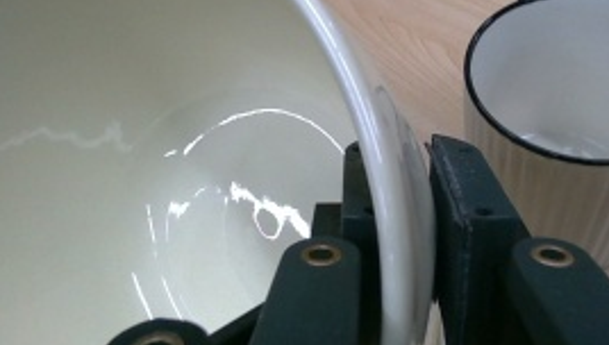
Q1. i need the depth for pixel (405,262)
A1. 6.7 cm

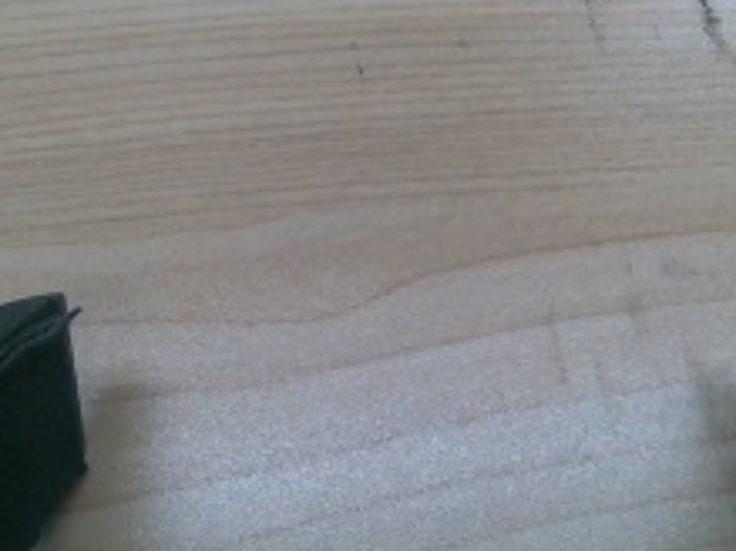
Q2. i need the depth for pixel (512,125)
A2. 12.1 cm

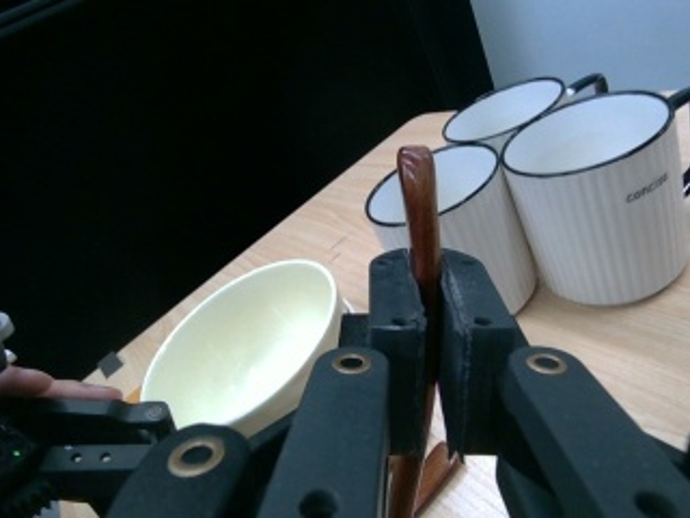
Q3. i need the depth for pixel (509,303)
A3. 28.0 cm

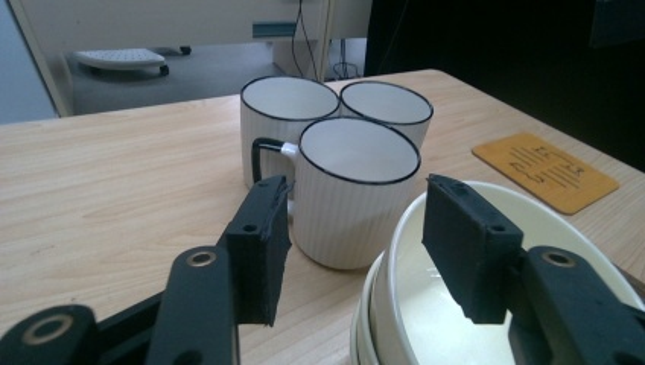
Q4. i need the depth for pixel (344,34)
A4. 166.9 cm

